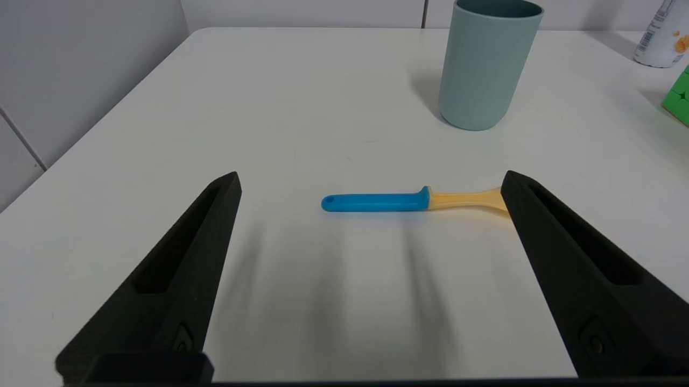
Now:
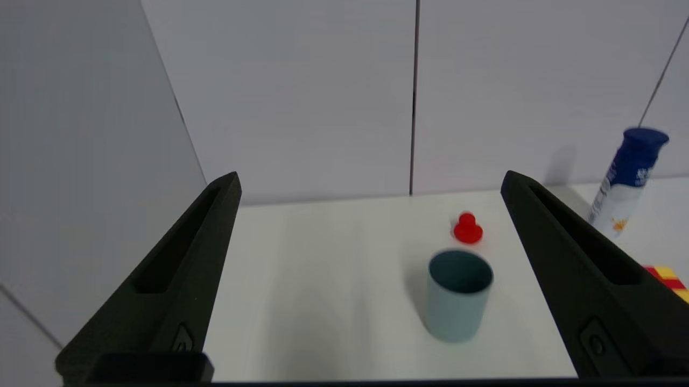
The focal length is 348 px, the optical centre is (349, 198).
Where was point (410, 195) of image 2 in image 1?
[422, 29]
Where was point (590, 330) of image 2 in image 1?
on the gripper
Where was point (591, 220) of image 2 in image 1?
[644, 44]
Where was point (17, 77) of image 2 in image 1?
out of view
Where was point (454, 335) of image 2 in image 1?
[475, 113]
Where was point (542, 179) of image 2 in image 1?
[580, 23]
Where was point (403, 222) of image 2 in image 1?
[412, 46]
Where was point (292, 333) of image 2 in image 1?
[266, 115]
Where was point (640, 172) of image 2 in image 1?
out of view
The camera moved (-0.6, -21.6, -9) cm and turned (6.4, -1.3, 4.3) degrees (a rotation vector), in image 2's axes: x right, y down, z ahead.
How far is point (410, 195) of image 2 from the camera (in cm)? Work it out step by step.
Same point in image 1: (422, 29)
Lens distortion: small
Corrected for the turn = (422, 29) rotated by (-6.4, 1.3, -4.3) degrees = (416, 69)
Parallax in y = 69 - 195 = -126 px
Pixels from centre = 69 - 198 = -129 px
Depth = (focal length * move down - pixels from centre * move ahead) / parallax = (348 * (-21.6) - (-129) * (-9)) / (-126) = (-7516.8 - 1161) / (-126) = -8677.8 / (-126) = 68.9 cm
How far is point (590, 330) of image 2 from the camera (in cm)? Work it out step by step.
Same point in image 1: it moves with the camera, so can't triangulate
Estimated depth: about 7.7 cm
